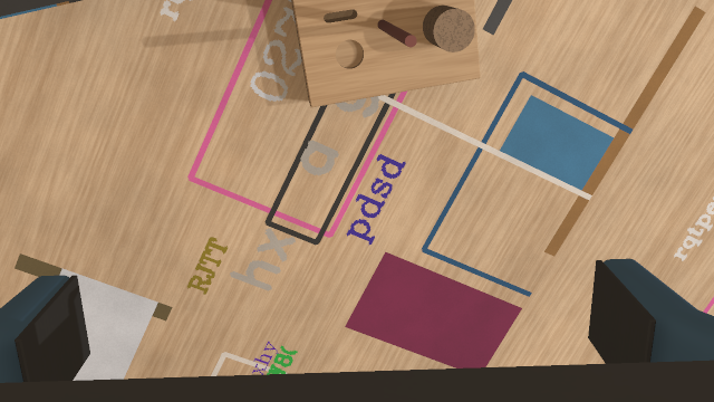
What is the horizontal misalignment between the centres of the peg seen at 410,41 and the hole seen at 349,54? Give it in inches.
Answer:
0.8
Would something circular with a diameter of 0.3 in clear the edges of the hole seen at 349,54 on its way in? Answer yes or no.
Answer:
Yes
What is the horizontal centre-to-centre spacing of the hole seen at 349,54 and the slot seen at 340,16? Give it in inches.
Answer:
0.7
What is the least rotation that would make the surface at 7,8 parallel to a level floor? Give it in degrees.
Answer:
1
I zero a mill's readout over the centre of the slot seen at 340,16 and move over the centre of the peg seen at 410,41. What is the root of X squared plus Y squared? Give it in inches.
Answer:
0.8
